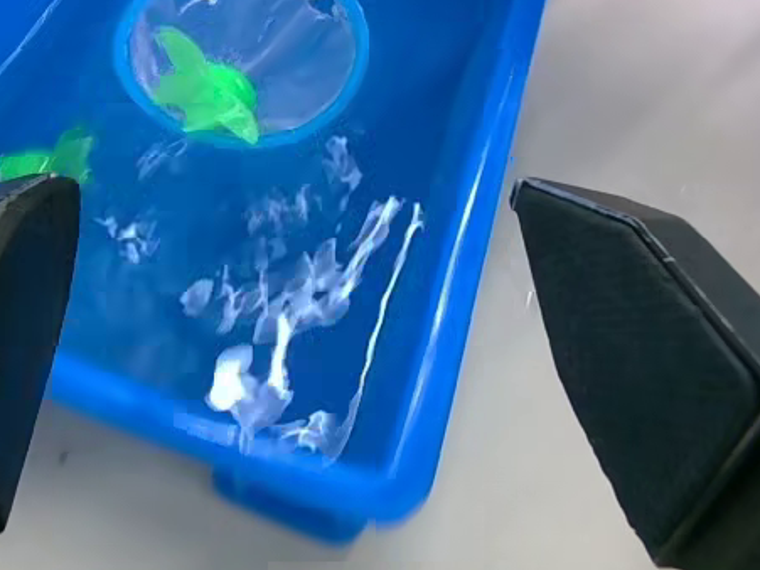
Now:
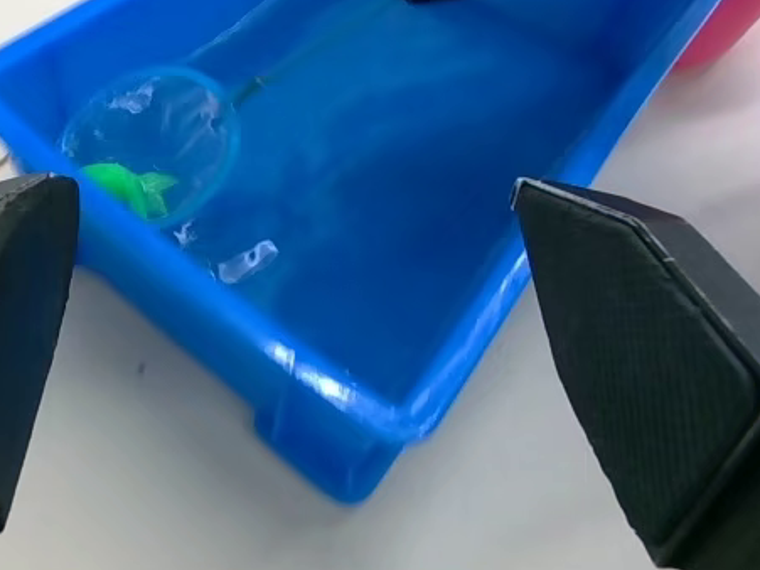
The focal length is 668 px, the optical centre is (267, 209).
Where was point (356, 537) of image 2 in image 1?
out of view
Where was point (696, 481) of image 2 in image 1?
on the gripper
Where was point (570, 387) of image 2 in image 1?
on the gripper
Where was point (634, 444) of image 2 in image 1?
on the gripper
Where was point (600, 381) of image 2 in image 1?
on the gripper
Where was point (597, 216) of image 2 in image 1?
on the gripper
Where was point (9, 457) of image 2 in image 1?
on the gripper
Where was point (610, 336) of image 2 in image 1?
on the gripper
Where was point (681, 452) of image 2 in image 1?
on the gripper
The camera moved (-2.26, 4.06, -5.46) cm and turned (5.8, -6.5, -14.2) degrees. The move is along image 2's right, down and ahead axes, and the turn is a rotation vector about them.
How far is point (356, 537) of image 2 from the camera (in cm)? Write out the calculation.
Match in image 1: out of view, so can't triangulate
Estimated depth ≈ 21.4 cm
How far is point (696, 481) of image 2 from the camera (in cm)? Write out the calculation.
Match in image 1: it moves with the camera, so can't triangulate
Estimated depth ≈ 6.3 cm
